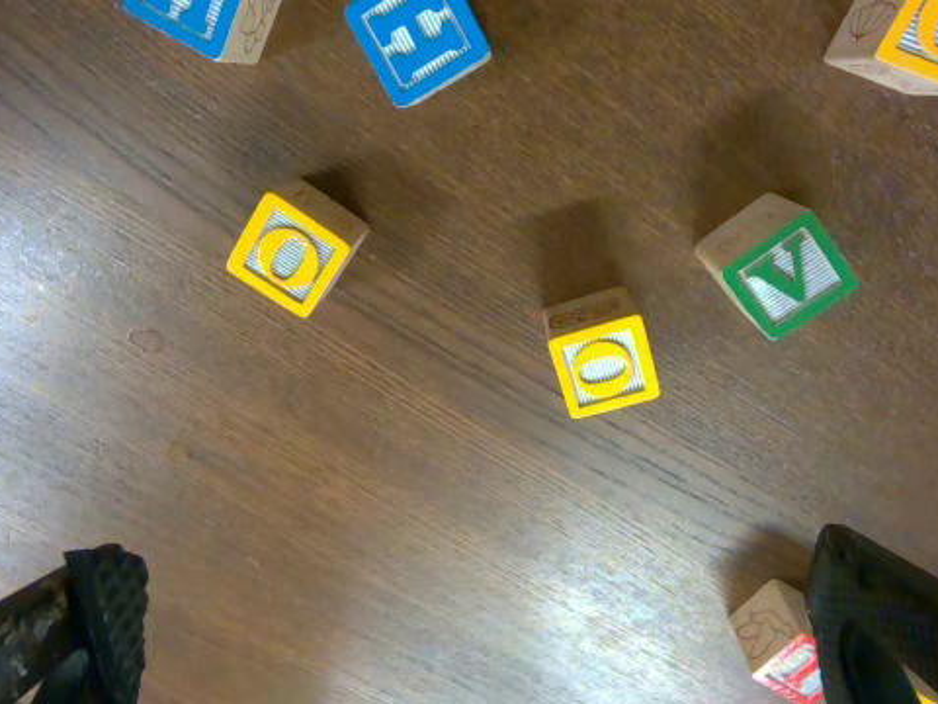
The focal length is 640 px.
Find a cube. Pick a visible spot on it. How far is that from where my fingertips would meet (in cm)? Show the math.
Where the fingertips would meet: pixel (448, 577), depth ≈ 9.5 cm
Cube: pixel (596, 329), depth ≈ 19.9 cm
Ahead = object depth - fingertip depth = 19.9 - 9.5 = 10.4 cm
Right of the fingertips ≈ 4.5 cm
Down from the fingertips ≈ -4.1 cm
Straight-line distance = √(ahead² + right² + down²) = √(10.4² + 4.5² + (-4.1)²) = 12.1 cm
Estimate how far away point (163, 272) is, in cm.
23.5
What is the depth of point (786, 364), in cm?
23.0
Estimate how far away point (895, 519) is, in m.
0.25
